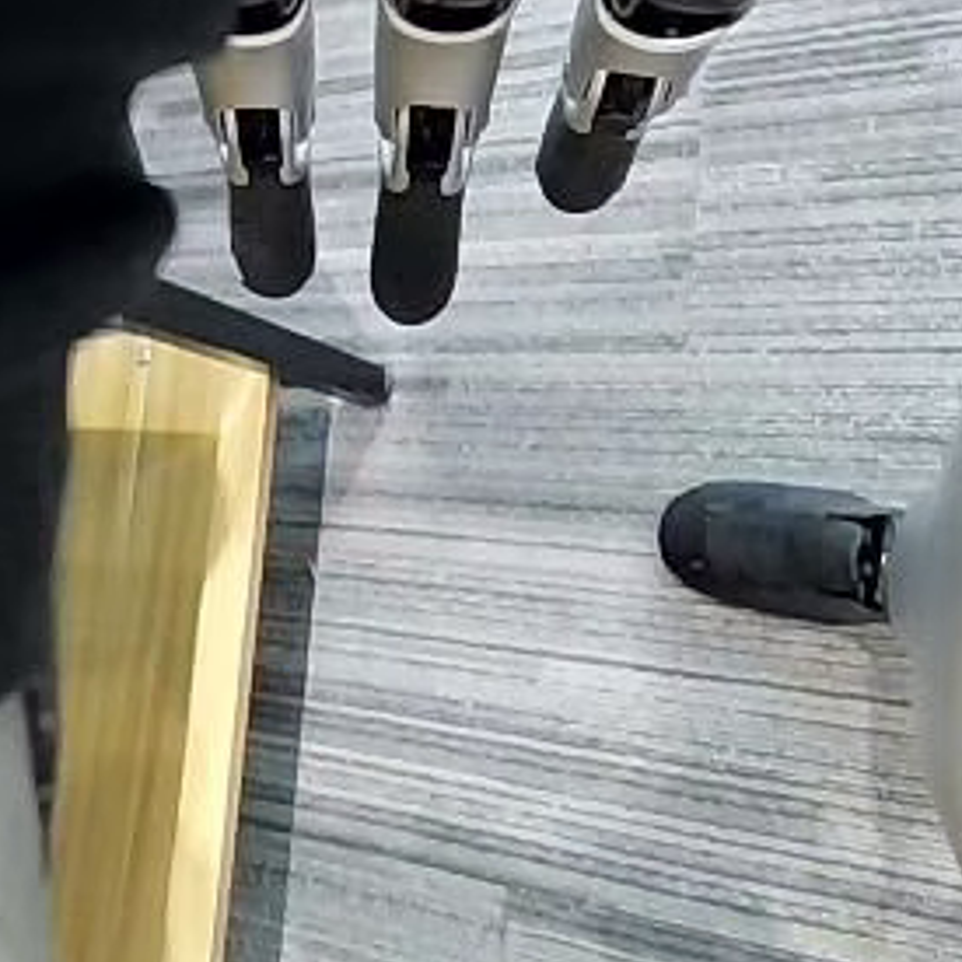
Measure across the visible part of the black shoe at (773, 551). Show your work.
True span ≈ 6.2 cm
Edges: (767, 609), (781, 484)
Span in pixels = √((781 - 767)² + (609 - 484)²) = 126 px
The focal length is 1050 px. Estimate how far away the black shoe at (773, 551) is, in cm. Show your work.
Depth = focal length · true span / span in pixels = 1050 · 6.2 / 126 = 51.7 cm
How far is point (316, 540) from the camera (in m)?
0.667
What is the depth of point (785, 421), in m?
0.545
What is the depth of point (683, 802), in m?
0.539
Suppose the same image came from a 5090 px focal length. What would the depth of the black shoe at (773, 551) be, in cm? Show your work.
Depth = focal length · true span / span in pixels = 5090 · 6.2 / 126 = 250.5 cm
